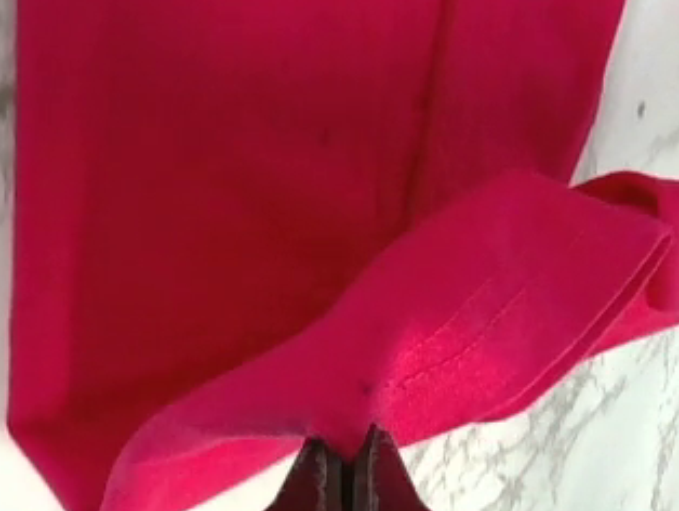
1. Tell me how far into the scene pixel 156,48 sits, measured from the camera.
approximately 0.218 meters
2. Which one's further back, pixel 9,35 or pixel 130,382?
pixel 130,382
3. If I'm looking through this camera, how far away is pixel 411,338?
approximately 0.149 meters
4. How far from the camera would you say pixel 232,81 is?
approximately 0.234 meters
5. how far away is pixel 59,319 from the camera in this shot
approximately 0.224 meters
6. How far apart, point to point, are pixel 130,382 and pixel 59,319?
approximately 0.029 meters
7. What depth does the camera see pixel 14,143 at?
approximately 0.206 meters
